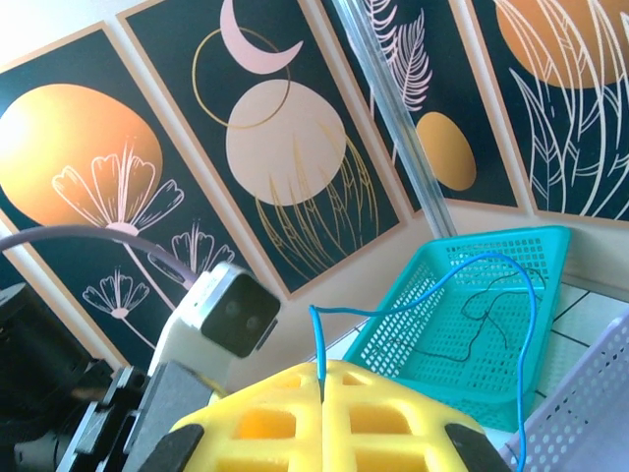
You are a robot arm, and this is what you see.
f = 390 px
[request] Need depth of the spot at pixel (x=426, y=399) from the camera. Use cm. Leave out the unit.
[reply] 7.1
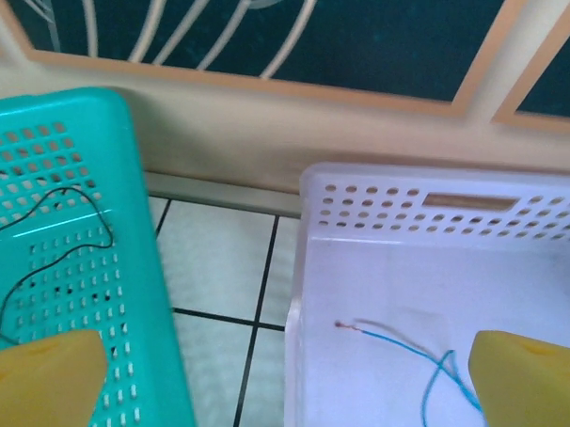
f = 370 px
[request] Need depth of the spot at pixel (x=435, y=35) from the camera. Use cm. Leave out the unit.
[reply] 21.8
